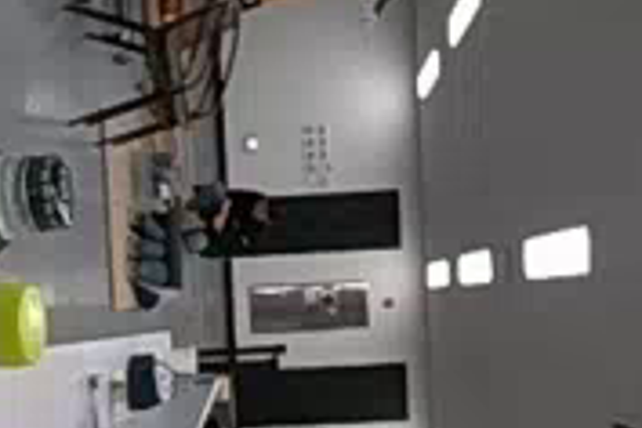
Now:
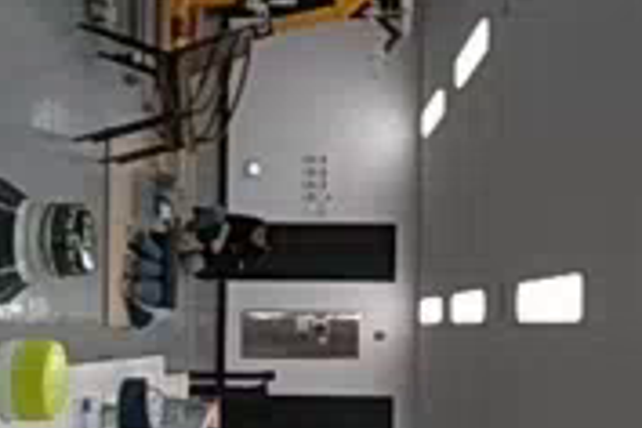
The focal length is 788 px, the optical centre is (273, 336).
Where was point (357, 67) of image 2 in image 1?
[349, 32]
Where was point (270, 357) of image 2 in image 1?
[280, 331]
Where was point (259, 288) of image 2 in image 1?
[264, 263]
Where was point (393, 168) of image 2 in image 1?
[392, 134]
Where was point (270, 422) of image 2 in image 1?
[284, 396]
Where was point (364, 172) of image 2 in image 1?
[364, 139]
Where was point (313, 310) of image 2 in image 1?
[321, 281]
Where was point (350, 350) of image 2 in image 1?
[359, 319]
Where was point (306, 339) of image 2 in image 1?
[315, 311]
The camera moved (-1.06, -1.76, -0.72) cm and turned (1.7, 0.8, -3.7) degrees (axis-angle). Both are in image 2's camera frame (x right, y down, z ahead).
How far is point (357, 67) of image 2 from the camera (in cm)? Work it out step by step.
Match in image 1: (349, 32)
Lens distortion: small
Corrected for the turn = (349, 32) rotated by (-1.7, -0.8, 3.7) degrees = (356, 64)
Parallax in y = 64 - 67 = -3 px, too small to triangulate
Depth by eye ≈ 722.1 cm
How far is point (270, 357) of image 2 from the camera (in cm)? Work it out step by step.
Match in image 1: (280, 331)
Lens distortion: small
Corrected for the turn = (280, 331) rotated by (-1.7, -0.8, 3.7) degrees = (269, 354)
Parallax in y = 354 - 357 = -3 px, too small to triangulate
Depth by eye ≈ 681.1 cm
